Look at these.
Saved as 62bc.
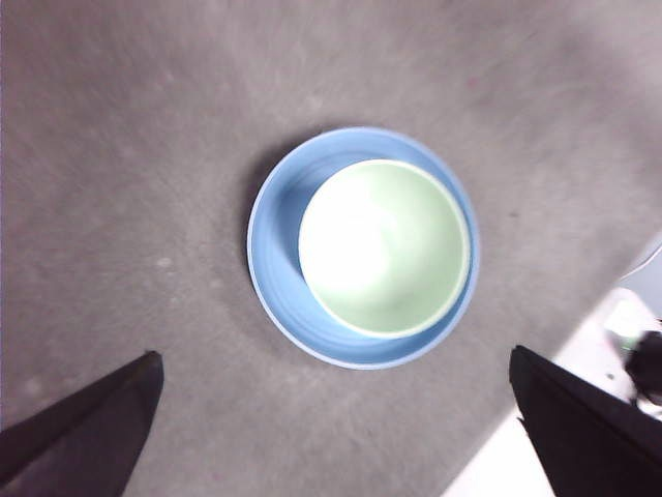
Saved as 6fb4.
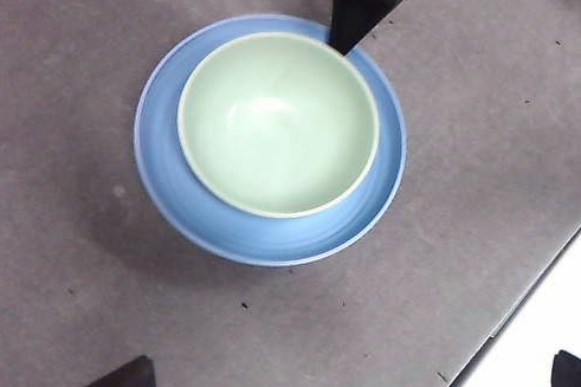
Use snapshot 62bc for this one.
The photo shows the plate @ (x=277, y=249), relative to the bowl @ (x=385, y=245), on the left.
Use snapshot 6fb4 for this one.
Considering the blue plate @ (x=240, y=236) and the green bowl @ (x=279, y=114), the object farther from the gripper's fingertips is the green bowl.
